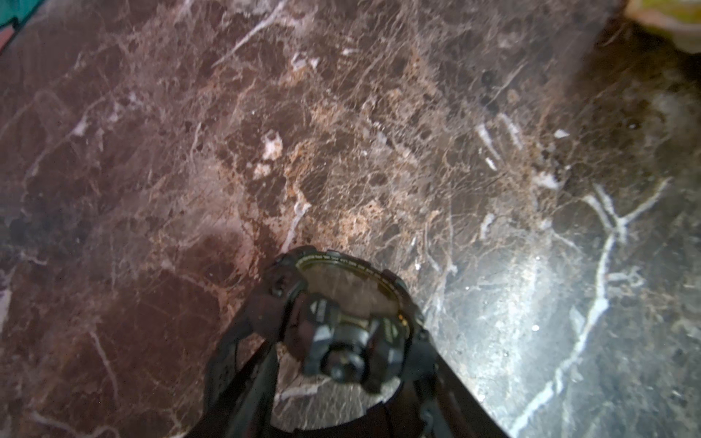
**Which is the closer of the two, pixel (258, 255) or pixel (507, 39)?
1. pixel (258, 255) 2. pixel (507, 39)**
1.

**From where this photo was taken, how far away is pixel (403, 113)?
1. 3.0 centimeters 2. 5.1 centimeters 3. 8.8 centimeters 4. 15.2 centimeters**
4.

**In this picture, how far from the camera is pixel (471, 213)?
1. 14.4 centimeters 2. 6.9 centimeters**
1.

